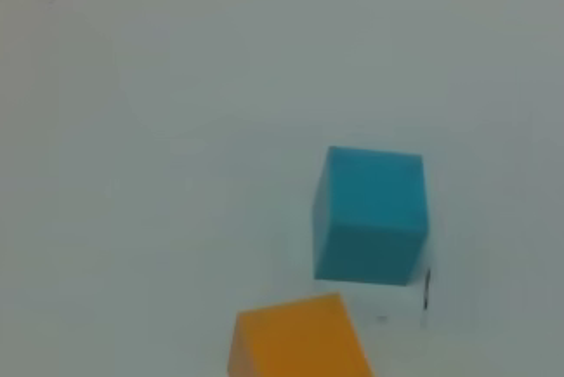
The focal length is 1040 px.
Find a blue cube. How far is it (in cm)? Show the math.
Location: (372, 212)
Edges: (366, 282), (376, 152)
Span in pixels = sqrt((376 - 366)^2 + (282 - 152)^2) = 130 px
Real span: about 5.4 cm
Depth = focal length * real span / span in pixels = 1040 * 5.4 / 130 = 43.2 cm
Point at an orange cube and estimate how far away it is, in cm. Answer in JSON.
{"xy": [302, 374], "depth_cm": 36.7}
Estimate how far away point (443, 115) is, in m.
0.516
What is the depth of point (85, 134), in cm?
47.8
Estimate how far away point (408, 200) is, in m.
0.422
